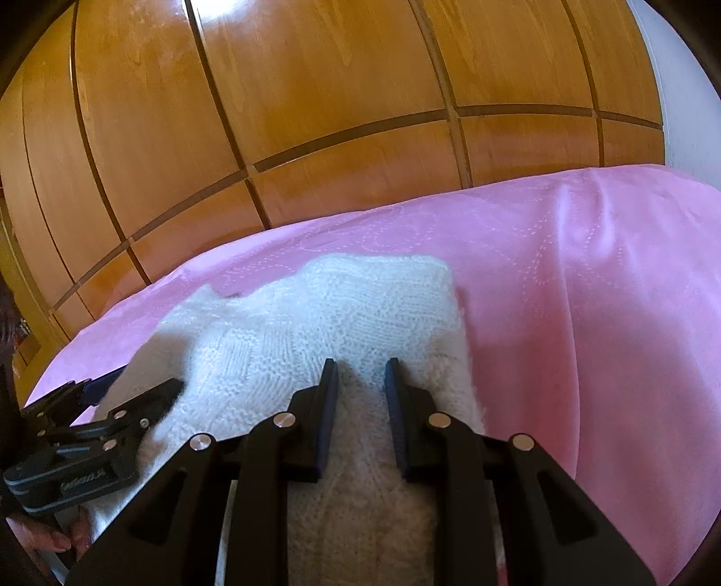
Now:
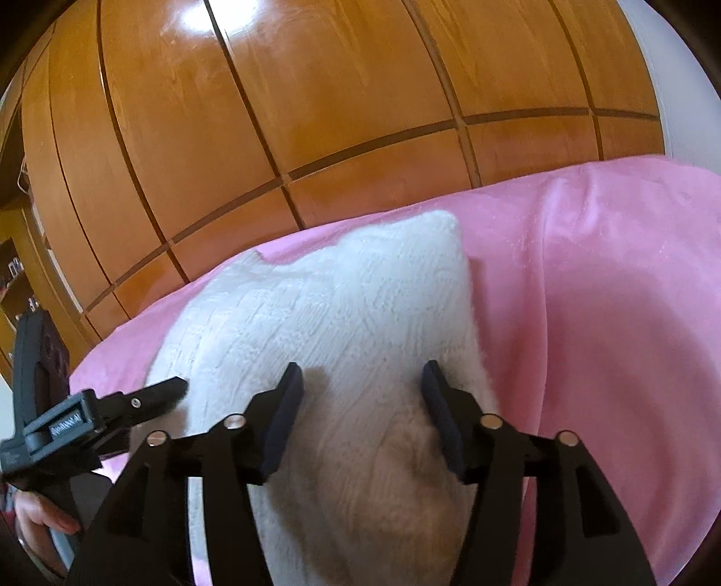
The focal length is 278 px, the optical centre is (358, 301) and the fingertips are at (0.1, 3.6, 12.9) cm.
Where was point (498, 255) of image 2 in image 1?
[504, 283]
